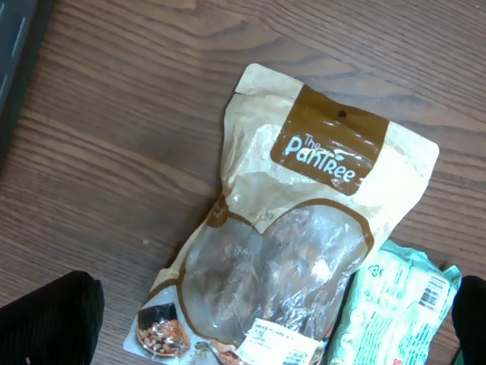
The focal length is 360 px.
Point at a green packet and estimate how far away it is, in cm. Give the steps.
Position in the image: (401, 294)
Edges: (347, 297), (436, 332)
Size in the image = √((436 - 347)² + (332 - 297)²) = 96 px
Actual size ≈ 7.1 cm
Depth = focal length × actual size / size in the image = 360 × 7.1 / 96 = 26.6 cm
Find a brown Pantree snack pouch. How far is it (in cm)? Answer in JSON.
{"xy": [328, 169], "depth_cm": 25.2}
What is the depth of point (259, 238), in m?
0.239
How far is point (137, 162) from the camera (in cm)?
27.0
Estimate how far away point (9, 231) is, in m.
0.266
